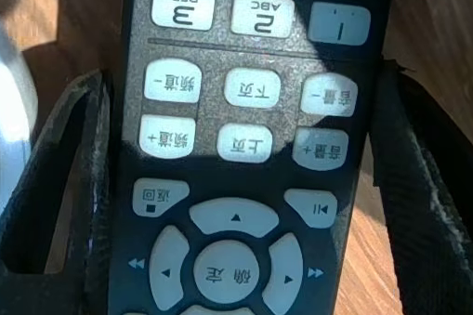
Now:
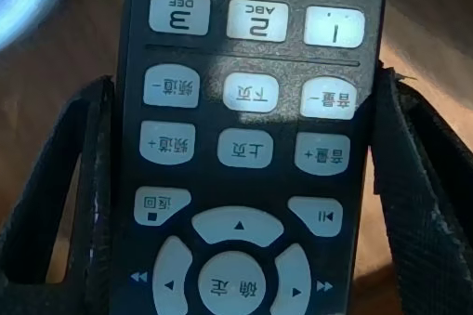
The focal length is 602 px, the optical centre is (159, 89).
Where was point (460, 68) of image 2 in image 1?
hidden
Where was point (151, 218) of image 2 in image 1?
moved
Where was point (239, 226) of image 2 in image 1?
moved
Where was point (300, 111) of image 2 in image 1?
moved
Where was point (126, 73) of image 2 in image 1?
on the gripper
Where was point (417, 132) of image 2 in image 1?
on the gripper
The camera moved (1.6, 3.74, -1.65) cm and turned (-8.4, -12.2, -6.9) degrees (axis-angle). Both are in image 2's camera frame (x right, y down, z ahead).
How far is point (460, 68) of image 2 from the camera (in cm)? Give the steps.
In image 1: hidden, so can't triangulate
Depth ≈ 18.5 cm
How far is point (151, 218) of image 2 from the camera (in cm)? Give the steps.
In image 1: it moved, so can't triangulate
Depth ≈ 10.2 cm
